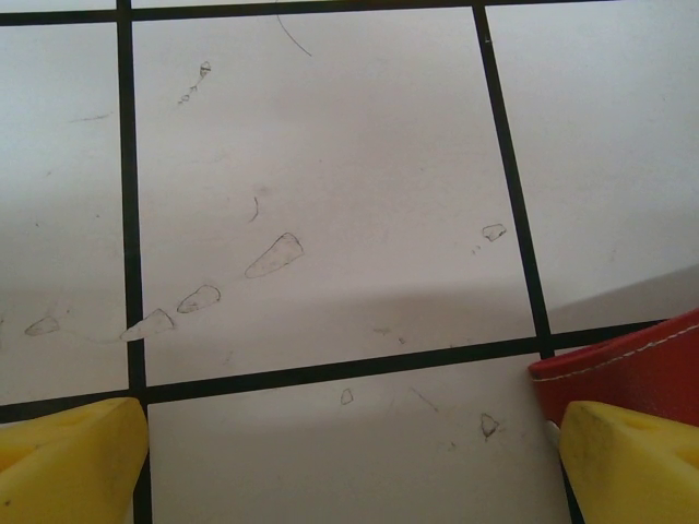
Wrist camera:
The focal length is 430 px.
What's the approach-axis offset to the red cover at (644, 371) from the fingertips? That'd be 0.5 centimeters.
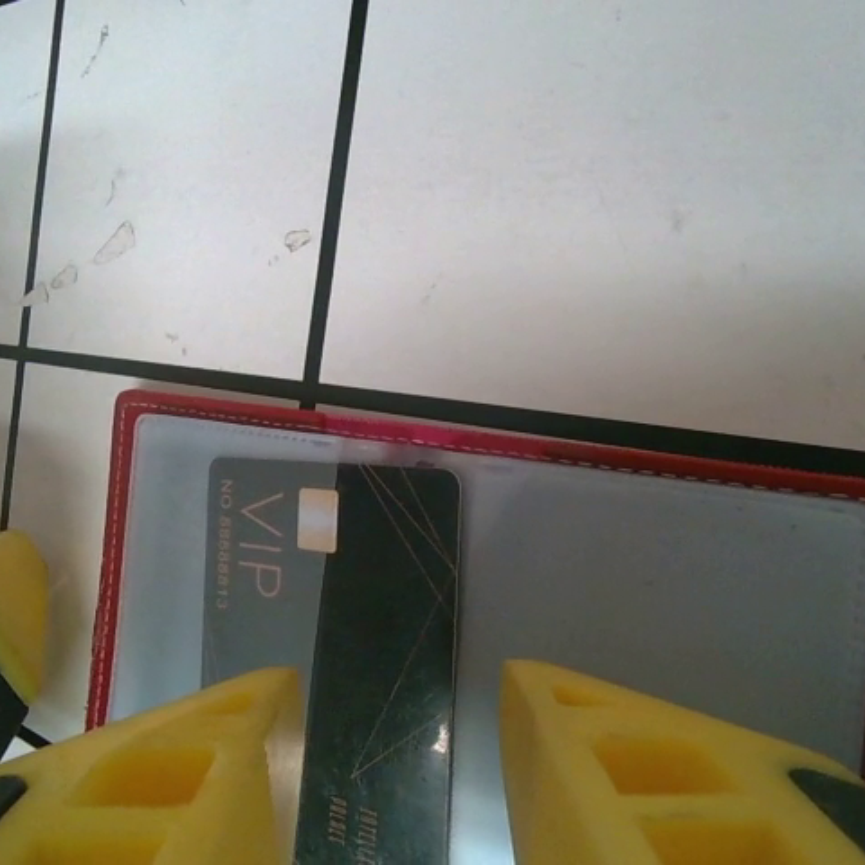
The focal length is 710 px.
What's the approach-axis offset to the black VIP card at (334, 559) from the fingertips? That'd be 3.7 centimeters.
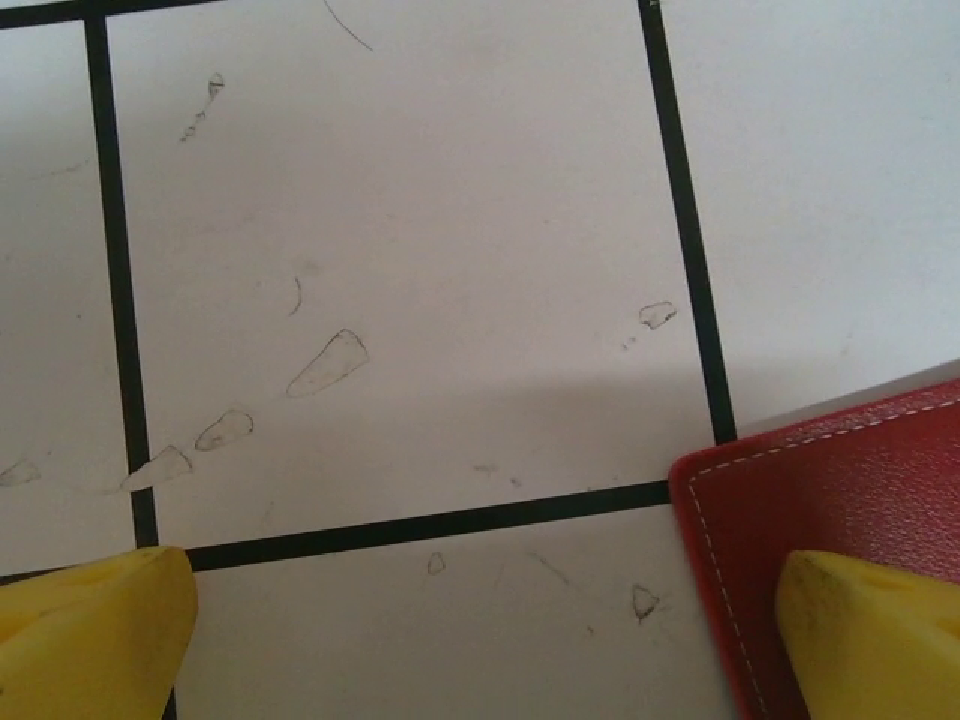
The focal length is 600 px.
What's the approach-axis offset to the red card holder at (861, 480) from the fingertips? That'd be 1.1 centimeters.
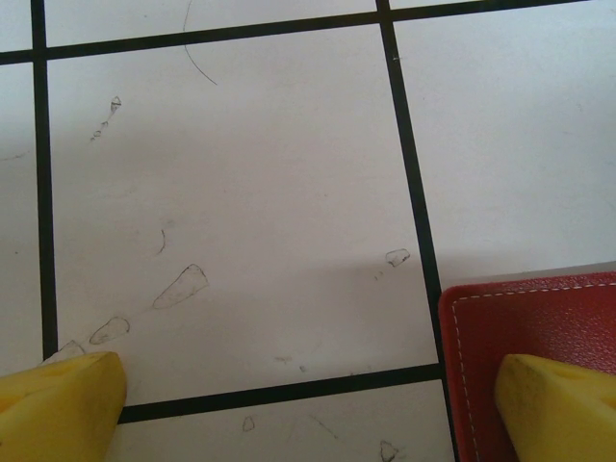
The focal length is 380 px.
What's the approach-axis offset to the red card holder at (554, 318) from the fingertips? That'd be 0.7 centimeters.
